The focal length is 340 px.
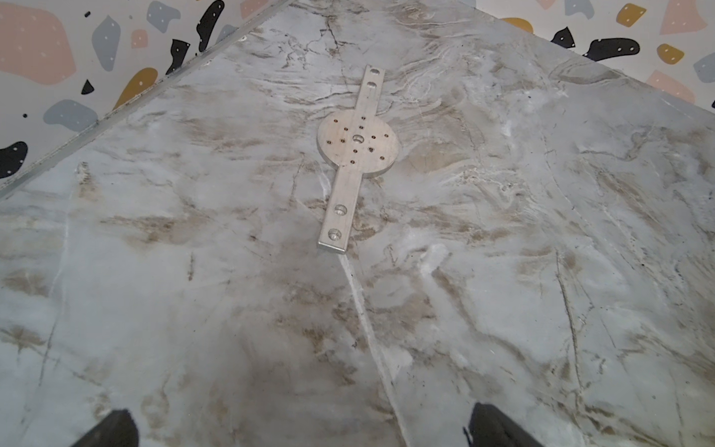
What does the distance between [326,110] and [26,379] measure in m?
0.265

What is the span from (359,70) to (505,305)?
236 millimetres

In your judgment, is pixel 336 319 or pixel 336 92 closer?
pixel 336 319

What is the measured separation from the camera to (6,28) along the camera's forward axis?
20.2 centimetres

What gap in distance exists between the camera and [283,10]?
14.50 inches

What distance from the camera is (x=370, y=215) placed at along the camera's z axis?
9.80 inches

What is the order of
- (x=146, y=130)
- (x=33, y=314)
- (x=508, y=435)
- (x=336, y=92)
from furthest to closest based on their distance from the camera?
(x=336, y=92), (x=146, y=130), (x=33, y=314), (x=508, y=435)

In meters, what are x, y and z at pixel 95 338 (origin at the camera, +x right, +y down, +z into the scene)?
(-0.142, 0.058, 0.160)

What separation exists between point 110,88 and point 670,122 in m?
0.559

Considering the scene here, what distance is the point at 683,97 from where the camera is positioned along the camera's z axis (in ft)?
1.530

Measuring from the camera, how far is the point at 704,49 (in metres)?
0.434

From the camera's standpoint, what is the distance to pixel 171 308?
0.585 ft

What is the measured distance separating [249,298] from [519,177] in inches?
9.49

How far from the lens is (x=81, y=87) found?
0.867 feet

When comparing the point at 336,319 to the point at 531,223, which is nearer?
the point at 336,319

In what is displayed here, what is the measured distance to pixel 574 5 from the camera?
449 millimetres

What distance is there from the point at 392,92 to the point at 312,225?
166mm

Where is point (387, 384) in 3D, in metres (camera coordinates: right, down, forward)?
(0.015, 0.084, 0.190)

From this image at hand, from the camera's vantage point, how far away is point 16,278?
0.536ft

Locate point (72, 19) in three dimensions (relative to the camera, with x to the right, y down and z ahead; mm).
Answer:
(-223, -150, 238)

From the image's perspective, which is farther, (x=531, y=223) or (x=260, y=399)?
(x=531, y=223)

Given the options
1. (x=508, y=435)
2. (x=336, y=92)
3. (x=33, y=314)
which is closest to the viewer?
(x=508, y=435)

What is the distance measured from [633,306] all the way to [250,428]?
0.866 ft
